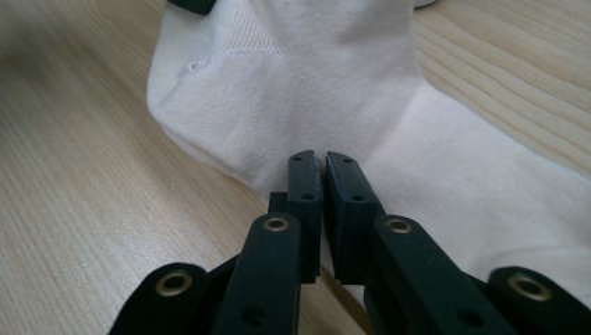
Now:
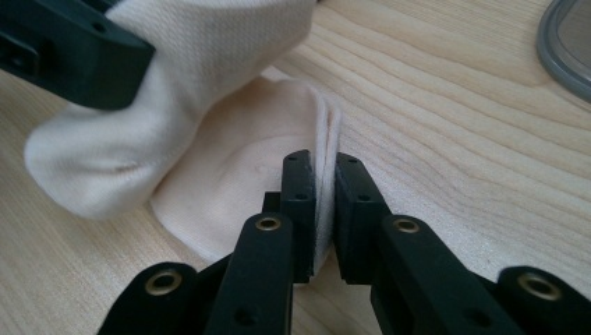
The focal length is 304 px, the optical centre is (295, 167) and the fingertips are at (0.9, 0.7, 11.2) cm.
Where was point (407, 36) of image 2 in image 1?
[527, 54]
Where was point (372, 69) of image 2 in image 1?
[492, 83]
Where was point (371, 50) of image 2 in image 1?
[489, 65]
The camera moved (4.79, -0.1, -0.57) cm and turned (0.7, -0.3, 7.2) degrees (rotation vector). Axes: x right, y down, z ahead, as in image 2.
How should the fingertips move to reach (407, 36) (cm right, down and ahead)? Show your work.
Same point in image 1: (527, 54)
Lens distortion: small
Without the rotation = (527, 54) rotated by (-0.7, 0.3, -7.2) degrees = (513, 30)
Shift in x = 513 - 407 = 106 px
Pixels from centre = 513 - 295 = 218 px
Depth = (focal length * move right - pixels from centre * move ahead) / shift = (304 * 4.79 - 218 * (-0.57)) / 106 = (1456.16 - (-124.26)) / 106 = 1580.42 / 106 = 14.9 cm
Right of the camera = (x - centre x) * depth / focal length = (407 - 295) * 14.9 / 304 = 5.5 cm
Down from the camera = (y - centre y) * depth / focal length = (36 - 167) * 14.9 / 304 = -6.4 cm
Offset = (right, down, depth) - fingertips = (5.5, -6.4, 14.9) - (0.9, 0.7, 11.2) = (4.6, -7.1, 3.7) cm
Between the fingers? no
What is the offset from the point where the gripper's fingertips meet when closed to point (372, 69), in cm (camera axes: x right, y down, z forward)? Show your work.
Same point in image 1: (492, 83)
Lens distortion: small
Without the rotation = (492, 83) rotated by (-0.7, 0.3, -7.2) degrees = (482, 63)
Shift in x = 482 - 372 = 110 px
Pixels from centre = 482 - 295 = 187 px
Depth = (focal length * move right - pixels from centre * move ahead) / shift = (304 * 4.79 - 187 * (-0.57)) / 110 = (1456.16 - (-106.59)) / 110 = 1562.75 / 110 = 14.2 cm
Right of the camera = (x - centre x) * depth / focal length = (372 - 295) * 14.2 / 304 = 3.6 cm
Down from the camera = (y - centre y) * depth / focal length = (69 - 167) * 14.2 / 304 = -4.6 cm
Offset = (right, down, depth) - fingertips = (3.6, -4.6, 14.2) - (0.9, 0.7, 11.2) = (2.7, -5.3, 3.0) cm
Between the fingers? no
